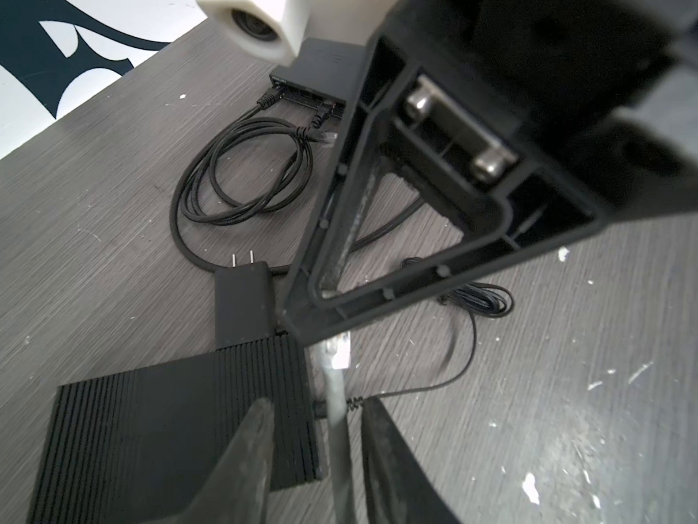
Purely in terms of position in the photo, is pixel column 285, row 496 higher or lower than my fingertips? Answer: lower
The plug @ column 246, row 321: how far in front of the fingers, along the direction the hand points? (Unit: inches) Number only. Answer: 3.1
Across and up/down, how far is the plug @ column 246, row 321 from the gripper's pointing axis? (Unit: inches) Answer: left 1.5, down 1.1
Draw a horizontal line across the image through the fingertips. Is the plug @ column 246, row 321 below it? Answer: no
